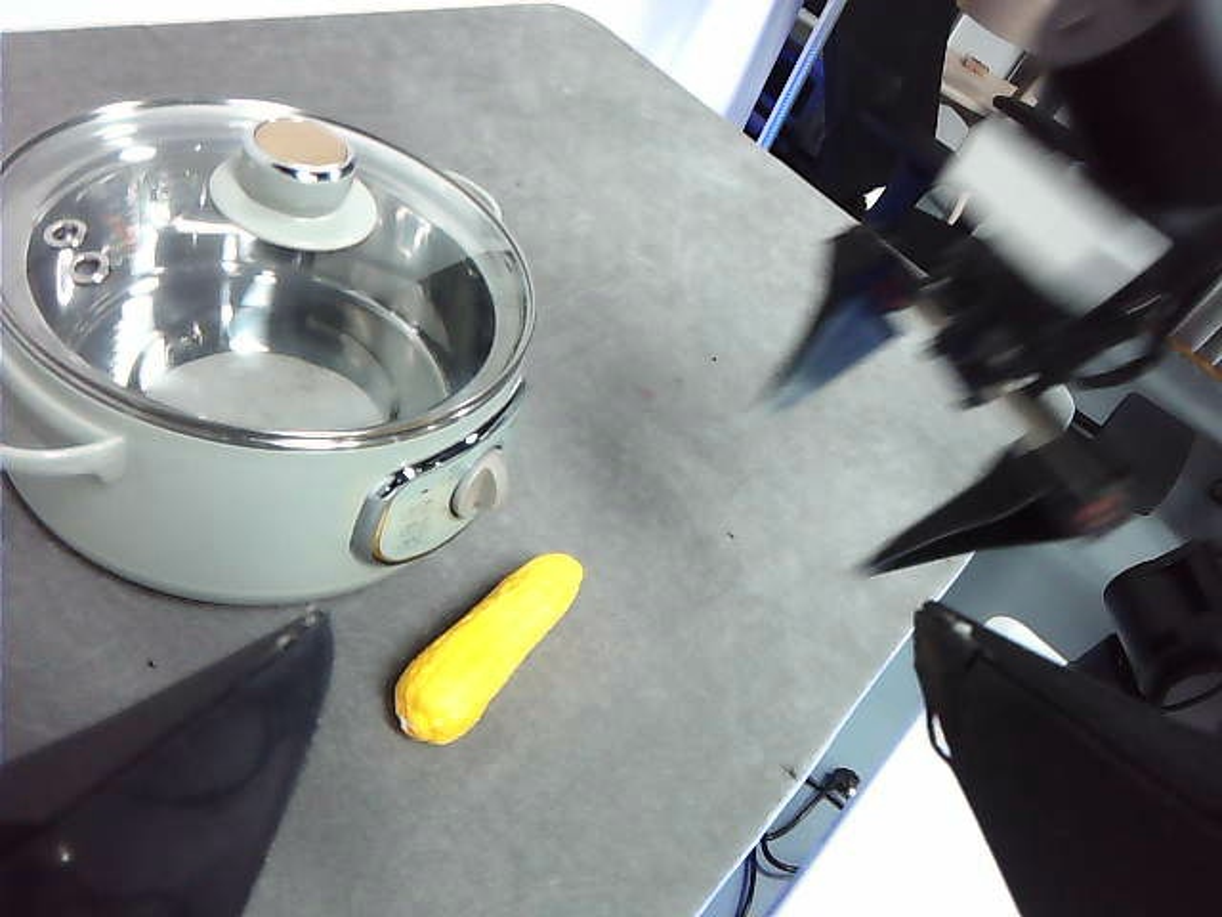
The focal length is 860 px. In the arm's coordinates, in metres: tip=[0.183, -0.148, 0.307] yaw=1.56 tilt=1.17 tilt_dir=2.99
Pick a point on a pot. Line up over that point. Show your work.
Pot: at (212, 518)
Spot straight below the gripper: below the picture
Error right in the picture ~ -0.110 m
Error up in the picture ~ 0.162 m
Picture right, in the arm's axes = (cos(yaw), sin(yaw)) = (cos(1.56), sin(1.56)) = (0.011, 1.000)
Picture up, in the arm's axes = (-sin(yaw), cos(yaw)) = (-1.000, 0.011)
Move = error right * picture right + error up * picture up = -0.110 * (0.011, 1.000) + 0.162 * (-1.000, 0.011) = (-0.163, -0.108) m
Goal = tip + move = (0.183, -0.148) + (-0.163, -0.108) = (0.020, -0.256) m
Length of the move = sqrt((-0.163)**2 + (-0.108)**2) = 0.196 m
Already lined up (within 0.02 m)? 0.196 >= 0.02, so no
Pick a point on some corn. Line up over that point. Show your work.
Corn: at (487, 648)
Spot straight below the gripper: below the picture
Error right in the picture ~ 0.019 m
Error up in the picture ~ 0.163 m
Picture right, in the arm's axes = (cos(yaw), sin(yaw)) = (cos(1.56), sin(1.56)) = (0.011, 1.000)
Picture up, in the arm's axes = (-sin(yaw), cos(yaw)) = (-1.000, 0.011)
Move = error right * picture right + error up * picture up = 0.019 * (0.011, 1.000) + 0.163 * (-1.000, 0.011) = (-0.163, 0.021) m
Goal = tip + move = (0.183, -0.148) + (-0.163, 0.021) = (0.020, -0.127) m
Length of the move = sqrt((-0.163)**2 + 0.021**2) = 0.164 m
Already lined up (within 0.02 m)? 0.164 >= 0.02, so no
